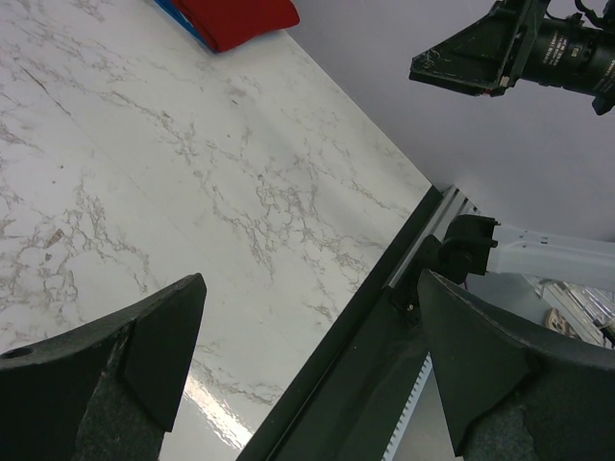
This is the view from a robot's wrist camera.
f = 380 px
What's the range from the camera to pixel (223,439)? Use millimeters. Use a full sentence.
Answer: In this image, the depth of pixel (223,439) is roughly 388 millimeters.
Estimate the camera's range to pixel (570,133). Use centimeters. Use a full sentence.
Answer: Relative to the camera, pixel (570,133) sits at a depth of 69.7 centimeters.
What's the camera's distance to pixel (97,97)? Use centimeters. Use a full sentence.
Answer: Pixel (97,97) sits 50.0 centimeters from the camera.
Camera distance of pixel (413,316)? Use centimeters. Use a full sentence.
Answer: Looking through the camera, pixel (413,316) is about 59.4 centimeters away.
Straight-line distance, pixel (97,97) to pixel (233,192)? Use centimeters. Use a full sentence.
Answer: From pixel (97,97) to pixel (233,192) it is 21.8 centimeters.
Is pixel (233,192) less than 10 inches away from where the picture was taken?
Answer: No
